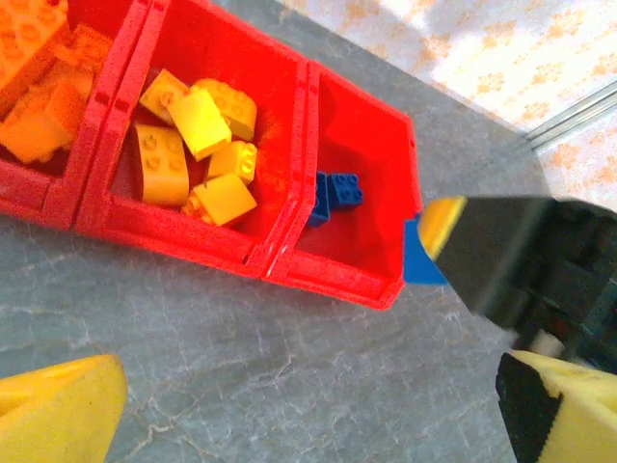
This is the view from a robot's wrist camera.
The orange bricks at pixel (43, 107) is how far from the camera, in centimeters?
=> 19.8 centimeters
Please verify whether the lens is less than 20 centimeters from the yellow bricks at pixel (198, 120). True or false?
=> false
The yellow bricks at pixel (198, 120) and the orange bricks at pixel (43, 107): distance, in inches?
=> 3.7 inches
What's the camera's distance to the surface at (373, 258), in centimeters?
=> 34.4 centimeters
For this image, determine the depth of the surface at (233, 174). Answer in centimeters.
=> 28.2 centimeters
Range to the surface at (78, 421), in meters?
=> 0.077 meters
